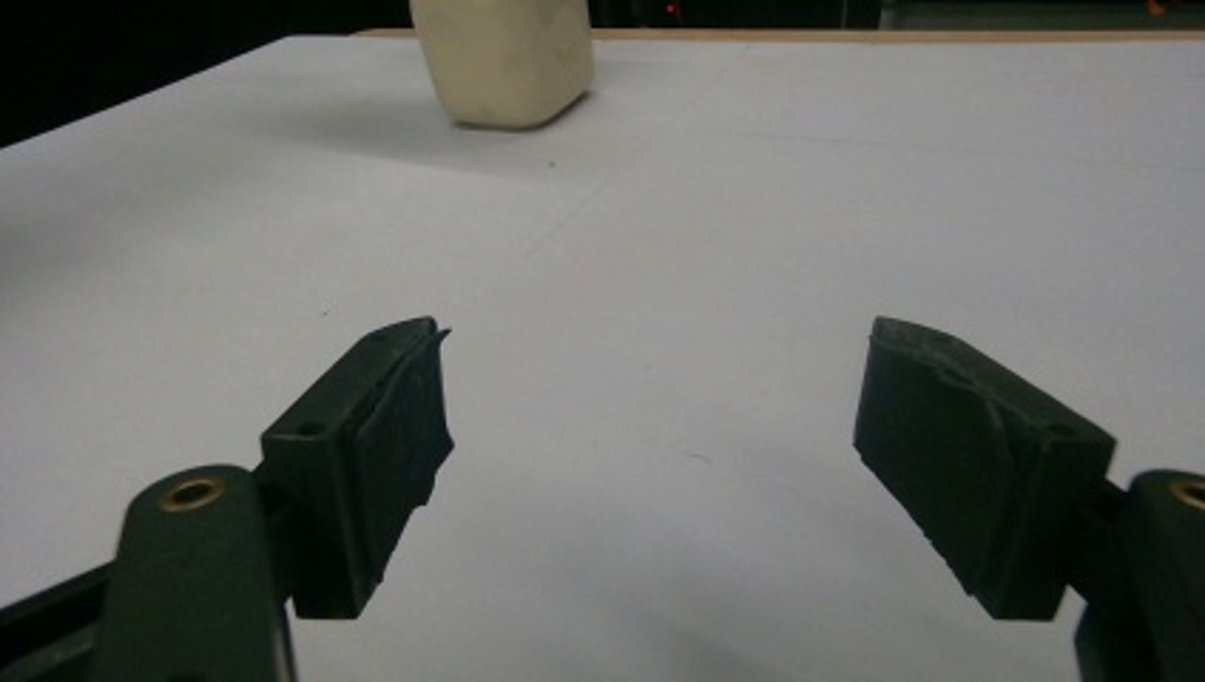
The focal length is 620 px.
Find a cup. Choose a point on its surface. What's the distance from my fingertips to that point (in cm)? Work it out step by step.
Where the fingertips would meet: pixel (649, 388), depth ≈ 11.2 cm
Cup: pixel (507, 58), depth ≈ 32.4 cm
Forward = object depth - fingertip depth = 32.4 - 11.2 = 21.2 cm
Right of the fingertips ≈ -5.8 cm
Down from the fingertips ≈ -15.8 cm
Total distance = √(forward² + right² + down²) = √(21.2² + (-5.8)² + (-15.8)²) = 27.1 cm
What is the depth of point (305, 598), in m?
0.073
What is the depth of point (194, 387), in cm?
21.8
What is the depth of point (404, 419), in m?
0.084
